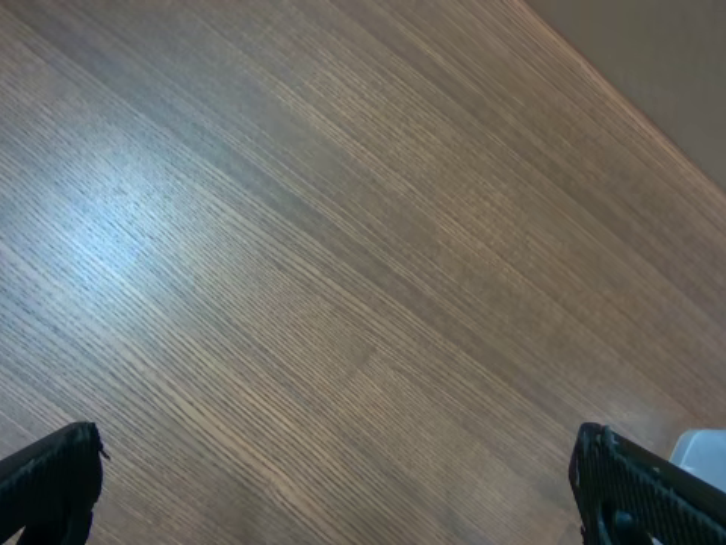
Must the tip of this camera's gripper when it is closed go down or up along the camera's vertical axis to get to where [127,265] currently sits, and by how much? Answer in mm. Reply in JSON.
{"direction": "up", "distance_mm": 38}

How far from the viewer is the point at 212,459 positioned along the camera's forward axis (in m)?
0.26

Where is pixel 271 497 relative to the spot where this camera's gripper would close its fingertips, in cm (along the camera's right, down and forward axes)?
(-4.4, 8.6, 16.5)

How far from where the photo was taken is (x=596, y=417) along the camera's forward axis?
32.1 centimetres

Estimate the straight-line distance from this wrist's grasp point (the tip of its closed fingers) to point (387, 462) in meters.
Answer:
0.20

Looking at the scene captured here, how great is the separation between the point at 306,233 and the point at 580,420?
21.0cm

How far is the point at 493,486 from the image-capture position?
0.964 feet

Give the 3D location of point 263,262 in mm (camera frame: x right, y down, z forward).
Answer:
(-58, -6, 283)

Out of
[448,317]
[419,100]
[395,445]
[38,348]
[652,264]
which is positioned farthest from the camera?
[652,264]

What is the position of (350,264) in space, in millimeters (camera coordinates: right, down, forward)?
(-8, -5, 297)

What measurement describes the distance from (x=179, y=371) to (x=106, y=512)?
0.08m

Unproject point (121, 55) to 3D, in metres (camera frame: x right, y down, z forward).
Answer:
(-0.144, -0.129, 0.285)

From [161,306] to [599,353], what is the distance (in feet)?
0.91

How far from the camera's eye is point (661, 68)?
35.1cm

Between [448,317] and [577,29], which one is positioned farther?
[577,29]

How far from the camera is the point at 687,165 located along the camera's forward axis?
0.39m

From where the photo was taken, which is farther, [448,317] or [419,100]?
[419,100]

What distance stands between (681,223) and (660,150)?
0.189 ft

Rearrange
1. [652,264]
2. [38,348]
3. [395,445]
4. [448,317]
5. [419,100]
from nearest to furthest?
[38,348] → [395,445] → [448,317] → [419,100] → [652,264]

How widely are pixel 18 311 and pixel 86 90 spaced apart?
0.428ft

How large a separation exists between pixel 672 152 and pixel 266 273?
324 millimetres

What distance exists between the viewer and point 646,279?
35.4 cm

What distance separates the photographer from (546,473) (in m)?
0.30

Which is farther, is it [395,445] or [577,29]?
[577,29]

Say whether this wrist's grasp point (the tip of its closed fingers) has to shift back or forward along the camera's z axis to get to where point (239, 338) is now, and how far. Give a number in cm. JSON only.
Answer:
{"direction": "forward", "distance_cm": 17.6}

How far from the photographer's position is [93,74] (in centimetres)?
27.8

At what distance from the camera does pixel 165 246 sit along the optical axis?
0.886 feet
